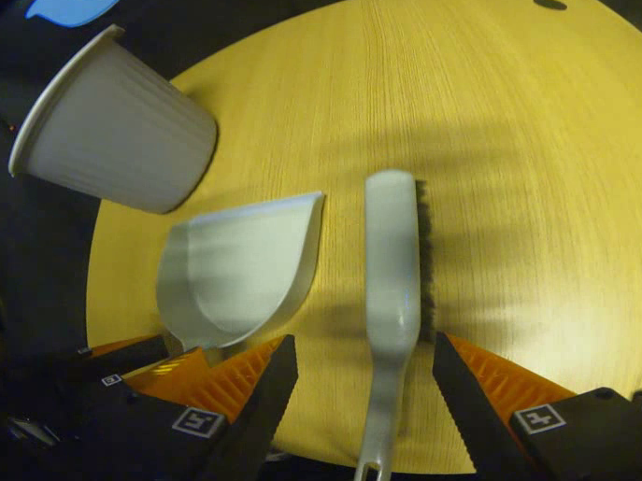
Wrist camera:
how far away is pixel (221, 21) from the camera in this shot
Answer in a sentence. The scene depth at pixel (221, 21) is 0.430 m.
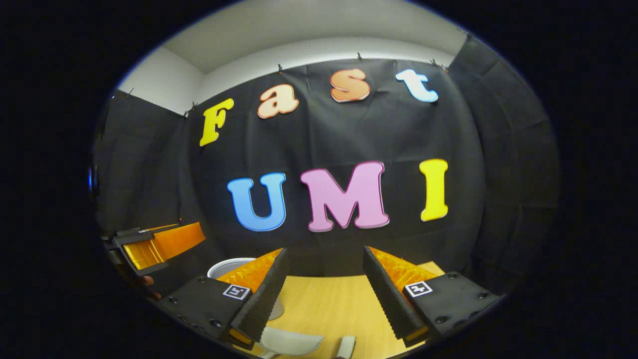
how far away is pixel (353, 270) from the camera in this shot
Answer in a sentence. The scene depth at pixel (353, 270) is 0.552 m.
